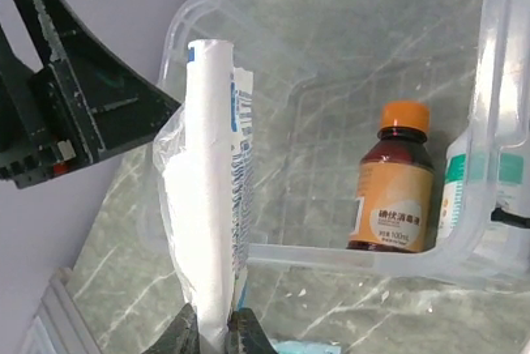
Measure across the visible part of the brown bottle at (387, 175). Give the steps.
Actual size ≈ 4.1 cm
Endpoints: (361, 172), (432, 182)
Size in pixels = √((432 − 361)² + (182 − 172)²) = 72 px
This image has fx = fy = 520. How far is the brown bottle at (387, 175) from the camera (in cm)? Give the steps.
Depth = focal length × actual size ÷ size in pixels = 520 × 4.1 ÷ 72 = 29.6 cm
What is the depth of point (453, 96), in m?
0.323
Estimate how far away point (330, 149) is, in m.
0.384
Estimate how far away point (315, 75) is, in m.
0.407
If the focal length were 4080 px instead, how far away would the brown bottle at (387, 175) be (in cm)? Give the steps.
Depth = focal length × actual size ÷ size in pixels = 4080 × 4.1 ÷ 72 = 232.3 cm
